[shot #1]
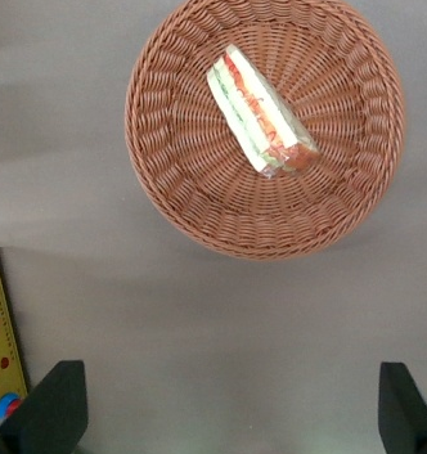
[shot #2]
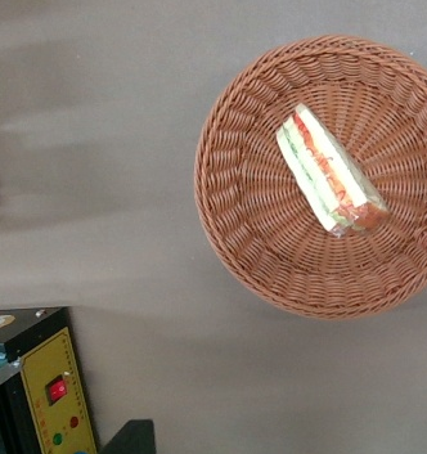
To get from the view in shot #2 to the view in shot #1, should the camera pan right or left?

right

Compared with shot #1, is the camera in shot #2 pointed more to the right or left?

left

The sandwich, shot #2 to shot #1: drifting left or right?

left

